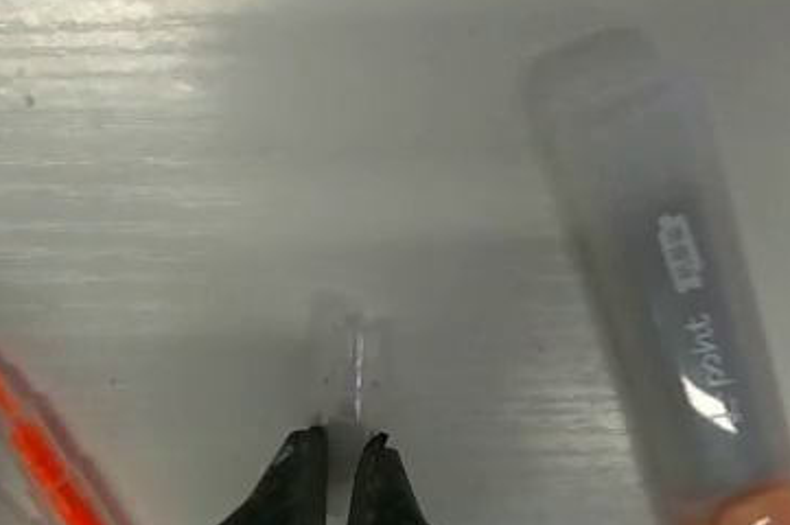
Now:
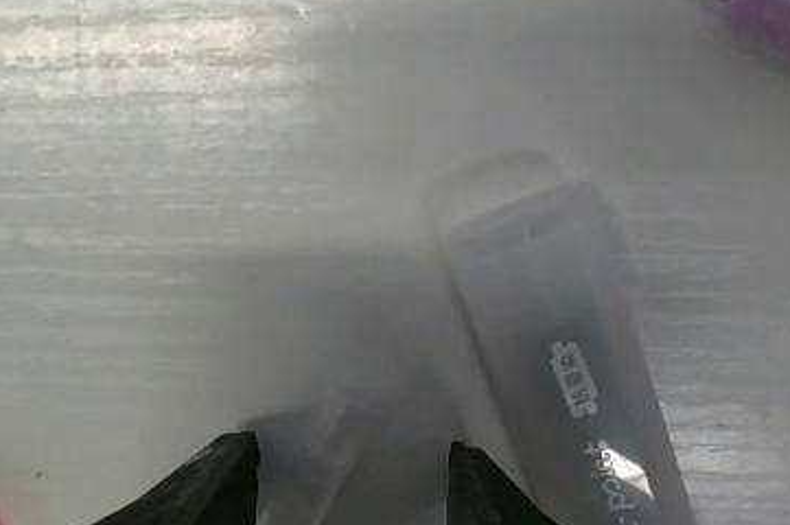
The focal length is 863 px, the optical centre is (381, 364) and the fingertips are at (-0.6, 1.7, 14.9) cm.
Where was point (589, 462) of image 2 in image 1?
[690, 337]
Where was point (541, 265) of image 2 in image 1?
[645, 137]
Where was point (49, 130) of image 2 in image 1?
[133, 7]
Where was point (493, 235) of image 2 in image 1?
[600, 106]
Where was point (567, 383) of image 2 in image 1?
[673, 257]
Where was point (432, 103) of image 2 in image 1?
out of view
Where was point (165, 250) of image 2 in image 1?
[252, 140]
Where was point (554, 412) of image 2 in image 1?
[658, 287]
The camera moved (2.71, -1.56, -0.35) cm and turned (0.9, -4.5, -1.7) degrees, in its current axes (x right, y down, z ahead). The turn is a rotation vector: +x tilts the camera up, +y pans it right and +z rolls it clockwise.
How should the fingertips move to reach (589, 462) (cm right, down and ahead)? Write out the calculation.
Match in image 1: (690, 337)
Lens distortion: small
With the camera's turn undone = (690, 337) rotated by (-0.9, 4.5, 1.7) degrees = (769, 360)
Disparity in x = 769 - 589 = 180 px
Pixels from centre = 769 - 381 = 388 px
Depth = (focal length * move right - pixels from centre * move ahead) / disparity = (863 * 2.71 - 388 * (-0.35)) / 180 = (2338.73 - (-135.8)) / 180 = 2474.53 / 180 = 13.7 cm
Right of the camera = (x - centre x) * depth / focal length = (589 - 381) * 13.7 / 863 = 3.3 cm
Down from the camera = (y - centre y) * depth / focal length = (462 - 364) * 13.7 / 863 = 1.6 cm
From the fingertips = (right, down, depth) - fingertips = (3.3, 1.6, 13.7) - (-0.6, 1.7, 14.9) = (3.9, -0.1, -1.2) cm
Is that point where the fingertips would close? maybe
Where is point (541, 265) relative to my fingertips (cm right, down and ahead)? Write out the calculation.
Match in image 1: (645, 137)
Lens distortion: small
With the camera's turn undone = (645, 137) rotated by (-0.9, 4.5, 1.7) degrees = (727, 154)
Disparity in x = 727 - 541 = 186 px
Pixels from centre = 727 - 381 = 346 px
Depth = (focal length * move right - pixels from centre * move ahead) / disparity = (863 * 2.71 - 346 * (-0.35)) / 186 = (2338.73 - (-121.1)) / 186 = 2459.83 / 186 = 13.2 cm
Right of the camera = (x - centre x) * depth / focal length = (541 - 381) * 13.2 / 863 = 2.4 cm
Down from the camera = (y - centre y) * depth / focal length = (265 - 364) * 13.2 / 863 = -1.5 cm
From the fingertips = (right, down, depth) - fingertips = (2.4, -1.5, 13.2) - (-0.6, 1.7, 14.9) = (3.0, -3.2, -1.7) cm
Is that point where the fingertips would close? no
